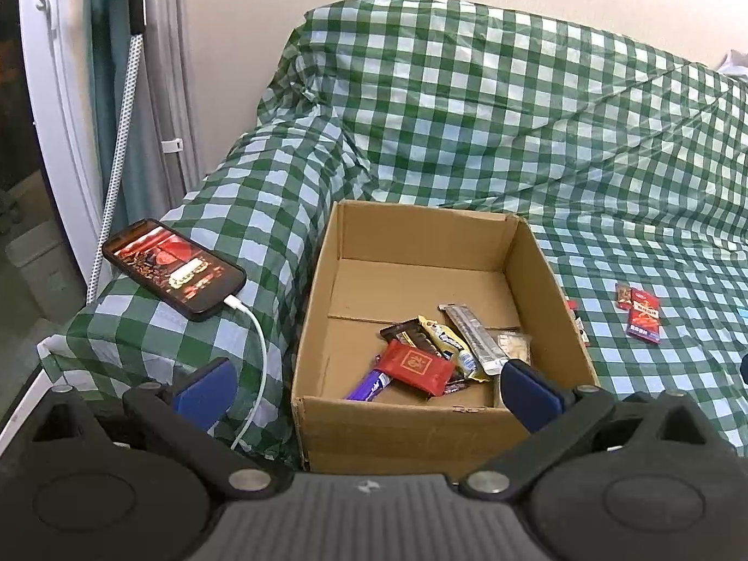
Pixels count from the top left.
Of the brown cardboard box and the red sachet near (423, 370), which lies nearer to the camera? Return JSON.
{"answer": "red sachet"}
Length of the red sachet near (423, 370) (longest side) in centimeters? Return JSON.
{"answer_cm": 7.8}
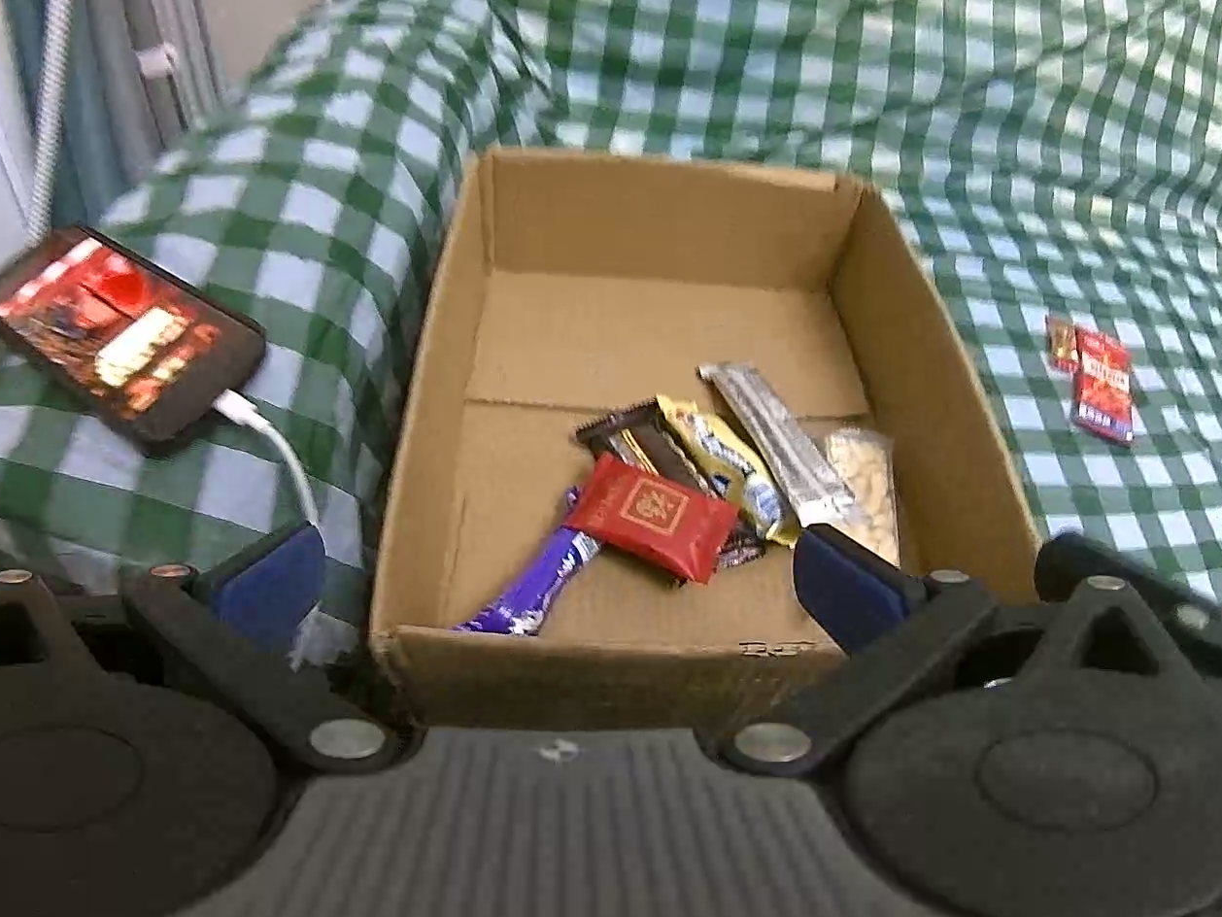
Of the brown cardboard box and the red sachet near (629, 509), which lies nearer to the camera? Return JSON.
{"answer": "red sachet"}
